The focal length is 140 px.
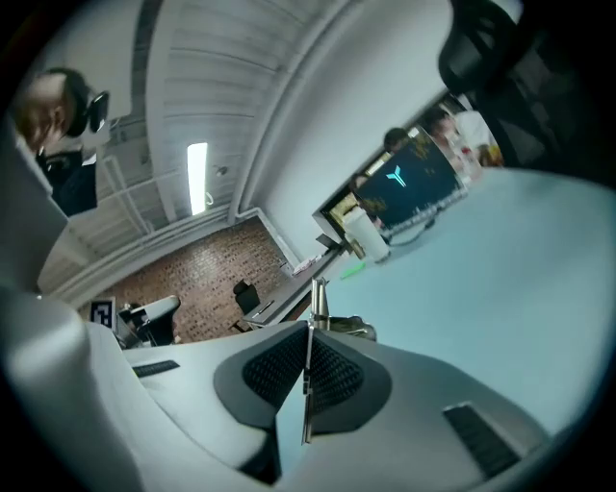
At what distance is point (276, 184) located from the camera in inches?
93.64

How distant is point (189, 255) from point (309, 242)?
7.142 ft

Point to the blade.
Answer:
(308, 384)

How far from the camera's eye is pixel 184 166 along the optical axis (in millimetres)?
1447

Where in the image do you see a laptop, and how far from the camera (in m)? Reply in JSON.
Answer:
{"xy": [414, 188], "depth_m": 0.436}

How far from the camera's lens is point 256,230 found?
3.060 m

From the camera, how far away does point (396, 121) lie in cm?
110.9

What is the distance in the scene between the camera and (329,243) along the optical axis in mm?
1400

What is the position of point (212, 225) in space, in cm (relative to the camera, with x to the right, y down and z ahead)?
(-183.6, -38.4, 248.4)

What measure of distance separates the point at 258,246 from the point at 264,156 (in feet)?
5.724

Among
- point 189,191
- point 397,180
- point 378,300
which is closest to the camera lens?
point 378,300

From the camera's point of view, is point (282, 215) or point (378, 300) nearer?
point (378, 300)

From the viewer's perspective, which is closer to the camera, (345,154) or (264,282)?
(345,154)

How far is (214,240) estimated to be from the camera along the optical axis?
248.6 cm

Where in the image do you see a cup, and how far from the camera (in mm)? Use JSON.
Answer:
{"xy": [366, 236], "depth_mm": 446}

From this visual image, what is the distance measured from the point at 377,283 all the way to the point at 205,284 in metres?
2.644

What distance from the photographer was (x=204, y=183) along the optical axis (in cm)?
146.4

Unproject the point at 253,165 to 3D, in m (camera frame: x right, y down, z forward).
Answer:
(-0.838, -1.231, 2.003)

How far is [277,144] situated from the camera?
1991 mm

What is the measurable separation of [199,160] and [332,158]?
1546mm
